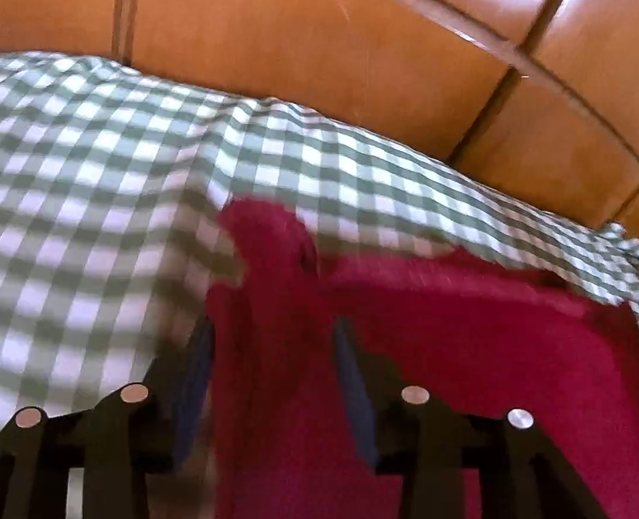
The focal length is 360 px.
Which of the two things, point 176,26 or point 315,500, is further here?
point 176,26

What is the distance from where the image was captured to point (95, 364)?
0.131 metres

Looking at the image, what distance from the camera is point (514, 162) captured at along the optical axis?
0.408 metres

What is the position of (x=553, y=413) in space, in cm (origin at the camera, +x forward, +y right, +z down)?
(18.7, 15.5, 10.0)

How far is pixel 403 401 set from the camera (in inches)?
3.18

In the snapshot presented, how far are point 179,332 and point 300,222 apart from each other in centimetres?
9.8

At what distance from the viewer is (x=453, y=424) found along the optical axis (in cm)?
7.3

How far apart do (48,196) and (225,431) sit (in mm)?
162

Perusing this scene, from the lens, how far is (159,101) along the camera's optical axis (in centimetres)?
24.0

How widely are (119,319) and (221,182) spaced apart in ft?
0.348

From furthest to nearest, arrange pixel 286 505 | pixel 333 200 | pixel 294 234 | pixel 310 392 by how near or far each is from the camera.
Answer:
pixel 333 200
pixel 294 234
pixel 310 392
pixel 286 505

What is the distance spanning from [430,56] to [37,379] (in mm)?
391

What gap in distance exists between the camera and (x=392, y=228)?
24.9cm

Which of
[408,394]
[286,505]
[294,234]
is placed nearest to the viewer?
[408,394]

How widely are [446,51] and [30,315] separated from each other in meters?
0.388

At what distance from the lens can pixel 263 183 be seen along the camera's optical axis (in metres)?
0.229

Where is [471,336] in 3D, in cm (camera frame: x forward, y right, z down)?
(20.1, 9.1, 4.6)

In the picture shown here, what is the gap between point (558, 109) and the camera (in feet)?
1.127

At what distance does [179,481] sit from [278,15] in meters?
0.342

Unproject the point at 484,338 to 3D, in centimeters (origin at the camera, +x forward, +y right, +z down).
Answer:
(20.2, 10.1, 4.8)

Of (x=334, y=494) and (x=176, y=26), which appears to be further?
(x=176, y=26)

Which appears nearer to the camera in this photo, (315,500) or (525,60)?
(315,500)

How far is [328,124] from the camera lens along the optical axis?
0.295 meters
